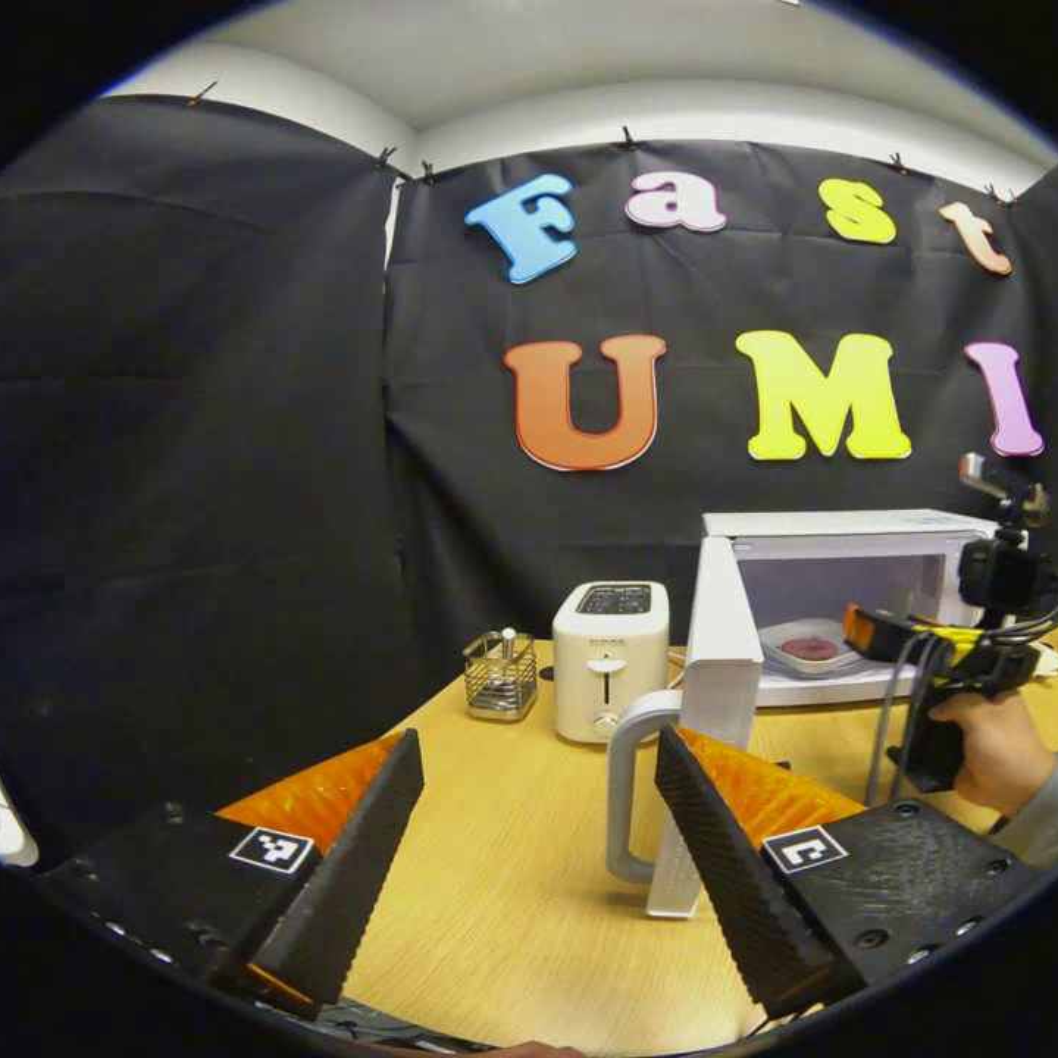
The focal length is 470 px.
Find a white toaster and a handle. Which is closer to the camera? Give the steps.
White toaster: pixel (613, 614), depth ≈ 49.0 cm
Handle: pixel (620, 798), depth ≈ 20.5 cm
Comparison: 20.5 < 49.0
Closer to the camera: handle
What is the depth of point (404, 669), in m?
0.98
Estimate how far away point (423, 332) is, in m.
0.94
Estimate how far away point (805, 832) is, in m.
0.07
